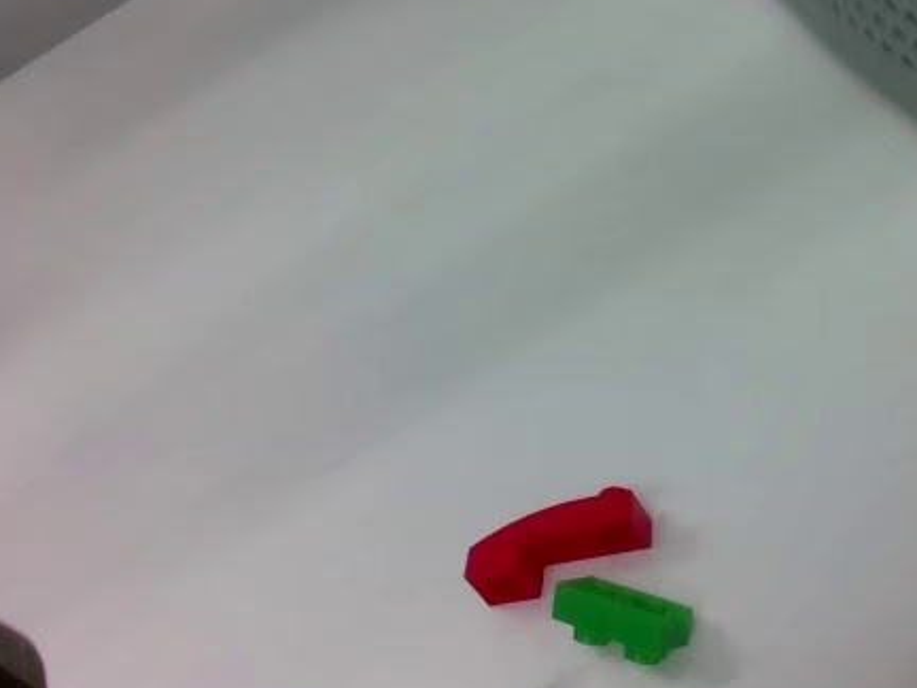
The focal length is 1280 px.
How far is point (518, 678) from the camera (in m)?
0.328
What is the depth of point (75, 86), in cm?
69.5
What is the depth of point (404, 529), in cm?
37.9
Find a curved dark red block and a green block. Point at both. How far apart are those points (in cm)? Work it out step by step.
Curved dark red block: at (610, 523), depth ≈ 33.3 cm
Green block: at (606, 610), depth ≈ 31.4 cm
Gap across the image ≈ 1.7 cm
Depth gap = 33.3 − 31.4 = 1.9 cm
Distance = √(gap across the image² + depth gap²) = √(1.7² + 1.9²) = 2.5 cm
